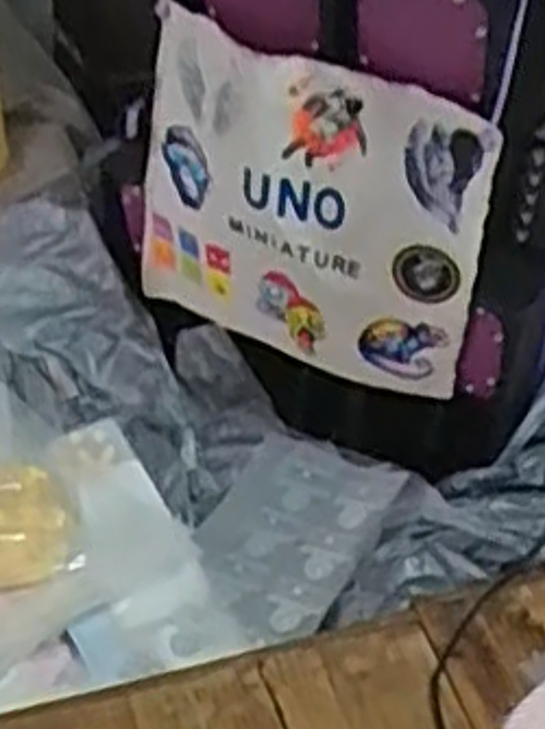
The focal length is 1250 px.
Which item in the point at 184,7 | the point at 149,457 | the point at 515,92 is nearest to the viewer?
the point at 515,92

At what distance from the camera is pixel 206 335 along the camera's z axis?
110.2 centimetres

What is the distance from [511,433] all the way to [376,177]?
0.24 metres

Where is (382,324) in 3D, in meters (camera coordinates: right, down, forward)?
(0.086, -0.031, 0.973)

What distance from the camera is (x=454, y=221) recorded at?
89.3 centimetres

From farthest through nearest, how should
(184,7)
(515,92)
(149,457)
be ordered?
(149,457) > (184,7) > (515,92)

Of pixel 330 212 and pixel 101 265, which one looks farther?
pixel 101 265

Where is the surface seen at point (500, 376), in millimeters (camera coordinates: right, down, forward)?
(181, 9, 986)

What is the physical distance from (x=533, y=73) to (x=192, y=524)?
451 mm

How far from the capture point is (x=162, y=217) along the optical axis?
1.06m

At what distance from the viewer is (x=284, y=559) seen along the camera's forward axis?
100.6 centimetres

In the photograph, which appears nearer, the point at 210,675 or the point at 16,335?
the point at 210,675

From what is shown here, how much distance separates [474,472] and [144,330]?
32.0cm

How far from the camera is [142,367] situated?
1.13 meters

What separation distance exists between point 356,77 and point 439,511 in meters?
0.33

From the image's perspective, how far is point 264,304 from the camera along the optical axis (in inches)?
40.82

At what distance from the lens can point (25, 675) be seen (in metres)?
0.94

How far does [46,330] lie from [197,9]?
1.030ft

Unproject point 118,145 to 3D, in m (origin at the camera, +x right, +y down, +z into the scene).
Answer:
(-0.129, -0.185, 1.098)

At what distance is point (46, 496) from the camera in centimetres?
100.8

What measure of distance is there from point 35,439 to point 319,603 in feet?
1.05

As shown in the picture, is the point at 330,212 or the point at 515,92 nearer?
the point at 515,92

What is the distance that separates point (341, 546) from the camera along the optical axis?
39.51 inches
